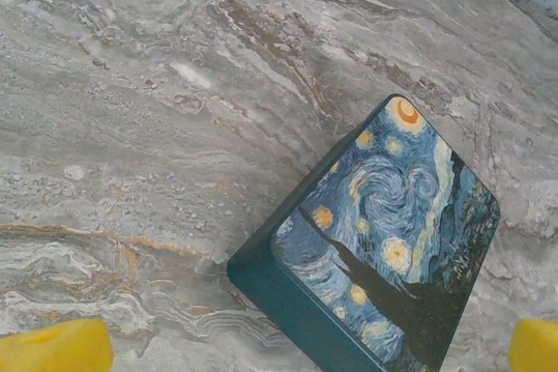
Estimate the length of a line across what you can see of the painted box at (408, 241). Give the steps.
Real size ≈ 18.1 cm
Edge pixels: (303, 350), (473, 174)
Size in pixels = √((473 - 303)² + (350 - 174)²) = 245 px
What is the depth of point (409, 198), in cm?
26.9
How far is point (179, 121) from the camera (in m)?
0.294
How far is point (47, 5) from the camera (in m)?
0.275
